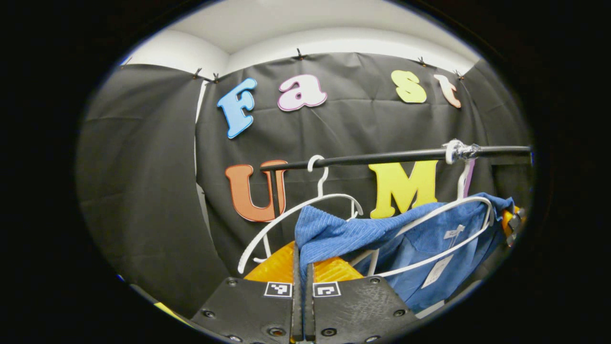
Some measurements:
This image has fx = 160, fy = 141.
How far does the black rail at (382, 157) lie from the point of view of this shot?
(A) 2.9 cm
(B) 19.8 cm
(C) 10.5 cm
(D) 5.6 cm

B

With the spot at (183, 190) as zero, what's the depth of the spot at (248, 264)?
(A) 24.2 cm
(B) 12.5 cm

B

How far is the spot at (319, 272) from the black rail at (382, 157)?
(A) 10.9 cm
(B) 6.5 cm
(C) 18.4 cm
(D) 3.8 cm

C

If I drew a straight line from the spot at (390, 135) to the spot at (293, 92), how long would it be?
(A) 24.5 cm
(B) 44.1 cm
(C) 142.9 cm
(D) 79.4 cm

B

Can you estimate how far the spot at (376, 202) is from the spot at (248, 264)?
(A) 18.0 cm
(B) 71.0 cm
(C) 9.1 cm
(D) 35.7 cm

B

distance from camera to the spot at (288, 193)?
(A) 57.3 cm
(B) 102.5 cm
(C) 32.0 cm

A

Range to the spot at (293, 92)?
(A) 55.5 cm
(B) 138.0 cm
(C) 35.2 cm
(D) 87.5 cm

A

